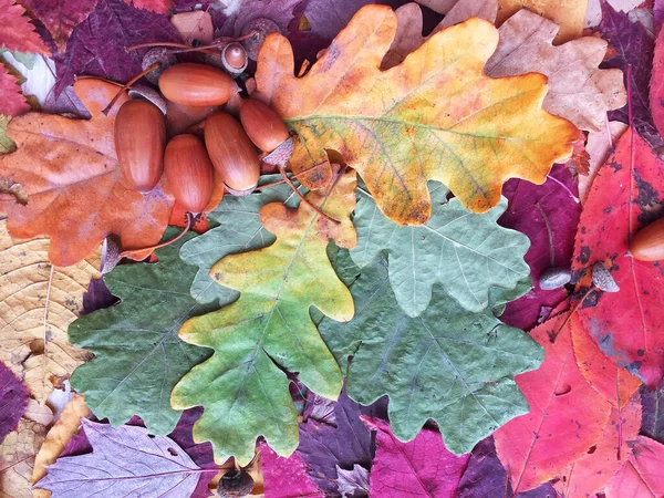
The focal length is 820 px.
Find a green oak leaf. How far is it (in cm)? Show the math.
Position in the image: (432, 362)
Edges: (325, 318), (527, 406)
Apparent size = sqrt((527 - 325)^2 + (406 - 318)^2) = 220 px
Physical size ≈ 7.1 cm
Depth = focal length * physical size / apparent size = 820 * 7.1 / 220 = 26.5 cm
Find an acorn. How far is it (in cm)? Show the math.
Position in the image: (141, 143)
Edges: (137, 101), (144, 192)
Apparent size = sqrt((144 - 137)^2 + (192 - 101)^2) = 91 px
Physical size ≈ 2.8 cm
Depth = focal length * physical size / apparent size = 820 * 2.8 / 91 = 25.2 cm
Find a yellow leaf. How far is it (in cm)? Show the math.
Position in the image: (415, 114)
Edges: (256, 79), (570, 149)
Apparent size = sqrt((570 - 256)^2 + (149 - 79)^2) = 322 px
Physical size ≈ 9.4 cm
Depth = focal length * physical size / apparent size = 820 * 9.4 / 322 = 23.9 cm
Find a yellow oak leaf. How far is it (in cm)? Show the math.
Position in the image: (270, 329)
Edges: (217, 459), (343, 174)
Apparent size = sqrt((343 - 217)^2 + (459 - 174)^2) = 312 px
Physical size ≈ 9.9 cm
Depth = focal length * physical size / apparent size = 820 * 9.9 / 312 = 26.0 cm
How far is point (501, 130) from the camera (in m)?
0.235
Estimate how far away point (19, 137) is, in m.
0.257
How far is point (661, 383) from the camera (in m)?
0.275
